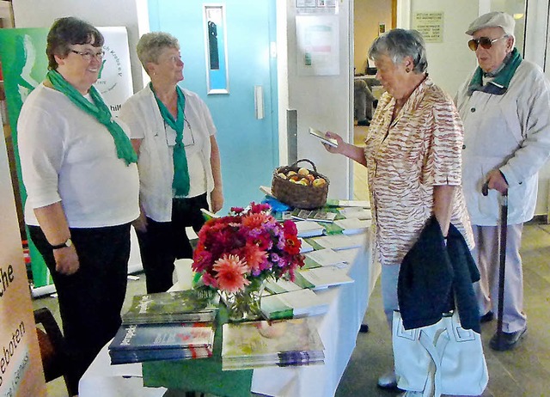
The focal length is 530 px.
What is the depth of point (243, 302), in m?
1.38
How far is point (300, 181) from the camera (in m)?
2.26
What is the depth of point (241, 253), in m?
1.31
